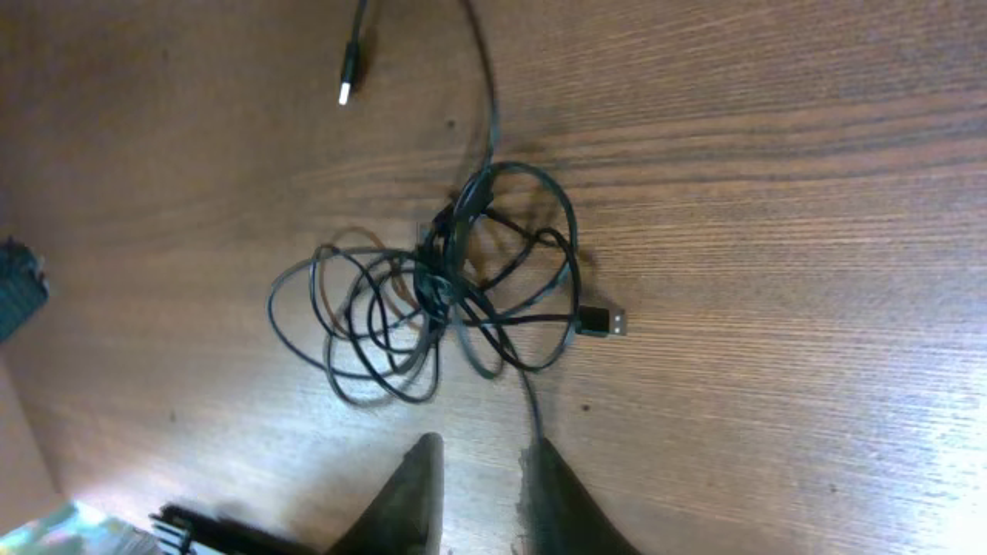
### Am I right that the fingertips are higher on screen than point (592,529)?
yes

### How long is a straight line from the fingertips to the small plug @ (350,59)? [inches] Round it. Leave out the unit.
11

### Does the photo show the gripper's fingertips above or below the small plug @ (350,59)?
below

